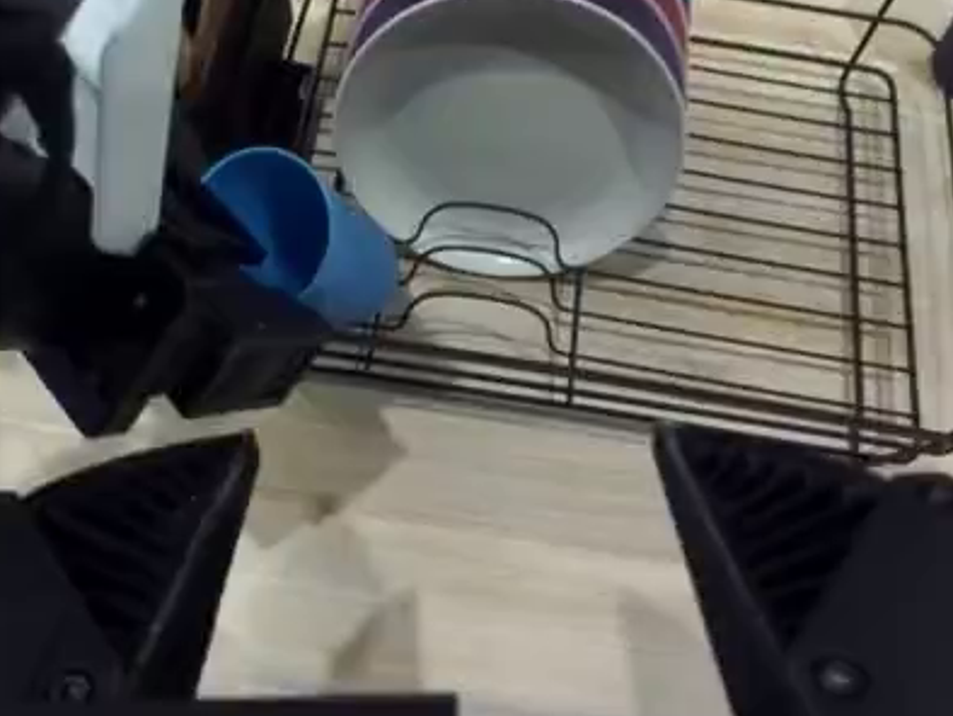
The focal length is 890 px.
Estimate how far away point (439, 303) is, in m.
0.502
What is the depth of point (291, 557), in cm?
44.4
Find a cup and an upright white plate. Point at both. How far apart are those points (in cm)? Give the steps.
Cup: pixel (303, 231), depth ≈ 43.2 cm
Upright white plate: pixel (504, 112), depth ≈ 44.1 cm
Difference in the image plane ≈ 11.6 cm
Depth difference = 44.1 - 43.2 = 0.9 cm
Straight-line distance = sqrt(difference in the image plane^2 + depth difference^2) = sqrt(11.6^2 + 0.9^2) = 11.6 cm
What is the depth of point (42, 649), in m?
0.118
